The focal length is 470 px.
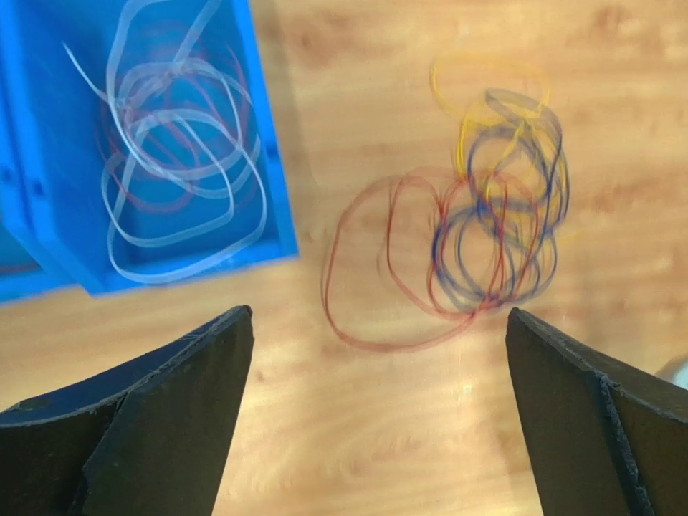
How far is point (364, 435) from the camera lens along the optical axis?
0.410 meters

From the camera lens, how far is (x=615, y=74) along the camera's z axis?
455 mm

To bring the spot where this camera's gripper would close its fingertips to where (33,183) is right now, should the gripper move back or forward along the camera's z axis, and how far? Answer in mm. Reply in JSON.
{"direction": "forward", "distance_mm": 146}

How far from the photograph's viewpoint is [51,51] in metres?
0.340

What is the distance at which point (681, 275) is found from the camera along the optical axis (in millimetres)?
446

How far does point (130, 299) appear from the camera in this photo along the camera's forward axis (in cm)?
40.2

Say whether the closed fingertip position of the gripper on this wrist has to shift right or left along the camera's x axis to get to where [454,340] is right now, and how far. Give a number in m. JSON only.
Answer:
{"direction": "right", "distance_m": 0.091}

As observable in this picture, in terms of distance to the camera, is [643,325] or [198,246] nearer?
[198,246]

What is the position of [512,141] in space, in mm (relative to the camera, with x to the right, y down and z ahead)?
(164, -113, 440)

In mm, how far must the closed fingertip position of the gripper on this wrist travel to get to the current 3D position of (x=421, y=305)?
281

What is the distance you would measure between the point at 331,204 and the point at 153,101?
175 millimetres

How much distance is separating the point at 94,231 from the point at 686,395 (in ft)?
1.185

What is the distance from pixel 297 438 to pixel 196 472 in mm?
317

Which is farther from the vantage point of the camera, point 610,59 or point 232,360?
point 610,59

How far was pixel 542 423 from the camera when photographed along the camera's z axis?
112mm

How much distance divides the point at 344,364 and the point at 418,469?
11.7 cm

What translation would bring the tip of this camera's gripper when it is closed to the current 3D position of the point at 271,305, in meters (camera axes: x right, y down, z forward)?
(-0.073, 0.021, 0.263)

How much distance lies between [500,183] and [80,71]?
36.7cm

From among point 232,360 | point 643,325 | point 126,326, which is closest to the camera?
point 232,360

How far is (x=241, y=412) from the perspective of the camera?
15.86 inches

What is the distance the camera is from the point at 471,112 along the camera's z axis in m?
0.439

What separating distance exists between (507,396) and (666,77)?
14.64 inches

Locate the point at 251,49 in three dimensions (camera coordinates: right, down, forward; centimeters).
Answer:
(-6.0, -13.7, 31.1)

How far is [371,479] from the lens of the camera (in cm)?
40.7

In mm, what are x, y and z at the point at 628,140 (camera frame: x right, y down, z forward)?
(290, -120, 451)

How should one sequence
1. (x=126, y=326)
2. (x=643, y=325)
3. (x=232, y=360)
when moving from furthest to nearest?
(x=643, y=325), (x=126, y=326), (x=232, y=360)

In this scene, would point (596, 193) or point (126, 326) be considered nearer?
point (126, 326)
